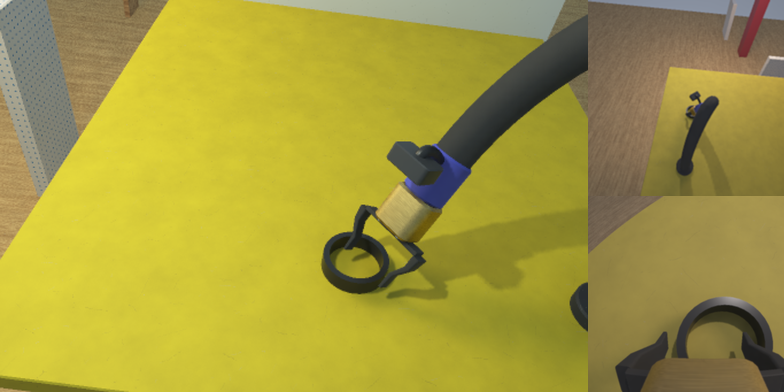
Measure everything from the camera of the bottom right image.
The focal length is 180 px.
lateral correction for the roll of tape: right 21 millimeters
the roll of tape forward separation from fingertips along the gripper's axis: 25 millimeters
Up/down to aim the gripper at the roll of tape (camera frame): up
